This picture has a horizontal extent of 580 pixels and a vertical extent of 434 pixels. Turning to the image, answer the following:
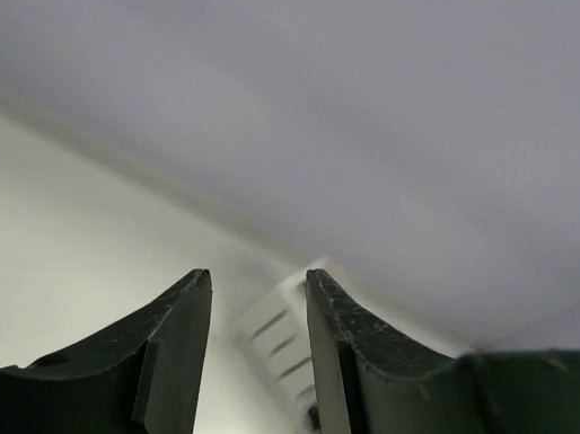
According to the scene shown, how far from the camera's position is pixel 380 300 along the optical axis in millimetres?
839

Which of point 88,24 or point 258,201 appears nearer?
point 88,24

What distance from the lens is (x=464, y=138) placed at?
630 millimetres

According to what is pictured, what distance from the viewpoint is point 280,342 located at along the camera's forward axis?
0.548m

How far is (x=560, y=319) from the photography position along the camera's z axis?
0.876 meters

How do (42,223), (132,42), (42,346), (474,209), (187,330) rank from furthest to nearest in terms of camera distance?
(474,209) > (132,42) > (42,223) > (42,346) > (187,330)

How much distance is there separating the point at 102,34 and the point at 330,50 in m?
0.288

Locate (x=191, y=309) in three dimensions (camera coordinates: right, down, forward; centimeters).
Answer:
(-2.5, 2.3, 11.0)

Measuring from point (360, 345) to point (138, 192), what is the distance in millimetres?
613

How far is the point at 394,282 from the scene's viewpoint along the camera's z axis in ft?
2.835

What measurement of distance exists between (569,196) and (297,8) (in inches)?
19.76

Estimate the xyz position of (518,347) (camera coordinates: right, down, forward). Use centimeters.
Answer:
(47.6, 27.3, 92.5)

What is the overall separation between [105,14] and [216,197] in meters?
0.312

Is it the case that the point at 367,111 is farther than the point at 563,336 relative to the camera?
No

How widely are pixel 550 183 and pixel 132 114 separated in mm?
628

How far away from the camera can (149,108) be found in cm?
62.4

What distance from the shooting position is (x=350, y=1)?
0.511 metres

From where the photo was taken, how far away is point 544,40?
0.530m

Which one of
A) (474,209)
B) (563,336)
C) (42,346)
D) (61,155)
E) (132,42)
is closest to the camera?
(42,346)

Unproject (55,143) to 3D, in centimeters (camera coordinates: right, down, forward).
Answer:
(-32.8, -10.3, 60.4)

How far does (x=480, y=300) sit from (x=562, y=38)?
1.715 ft

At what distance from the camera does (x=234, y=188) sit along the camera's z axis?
2.359ft

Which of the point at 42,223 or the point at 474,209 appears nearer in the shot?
the point at 42,223
